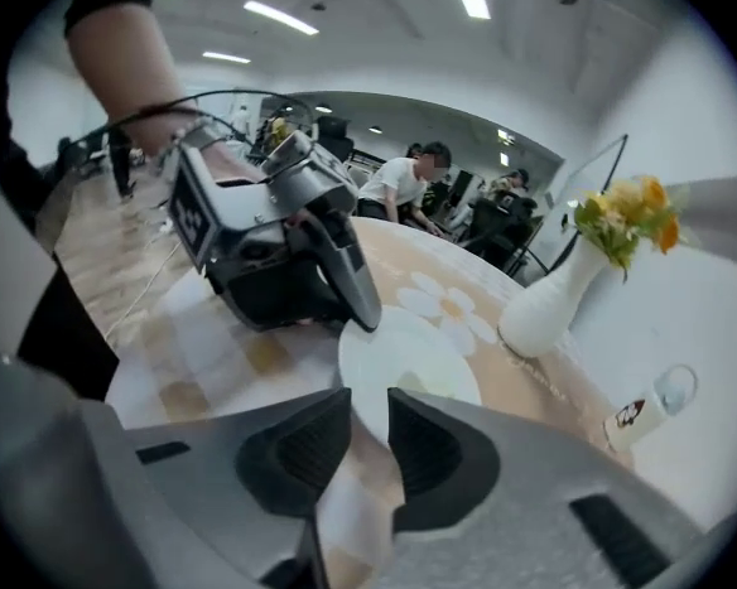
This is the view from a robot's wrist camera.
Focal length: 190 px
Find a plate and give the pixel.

405,358

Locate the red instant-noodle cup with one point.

no red instant-noodle cup visible

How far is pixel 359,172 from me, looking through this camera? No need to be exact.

196 centimeters

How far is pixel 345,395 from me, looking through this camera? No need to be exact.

10 centimeters

